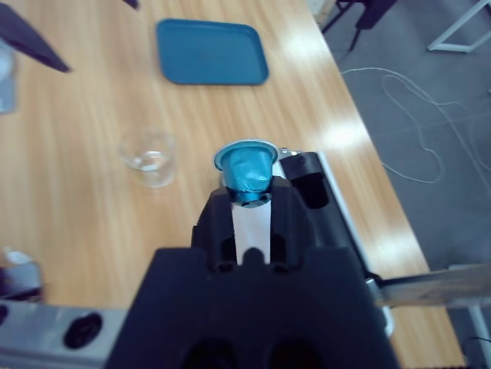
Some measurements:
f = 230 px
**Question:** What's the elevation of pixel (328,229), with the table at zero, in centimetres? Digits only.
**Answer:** 21.7

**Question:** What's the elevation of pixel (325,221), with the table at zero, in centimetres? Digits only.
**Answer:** 21.5

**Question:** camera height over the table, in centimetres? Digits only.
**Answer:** 40.8

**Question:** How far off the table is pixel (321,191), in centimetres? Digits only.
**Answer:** 21.0

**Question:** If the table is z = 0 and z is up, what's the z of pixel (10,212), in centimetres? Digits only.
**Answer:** 0.0

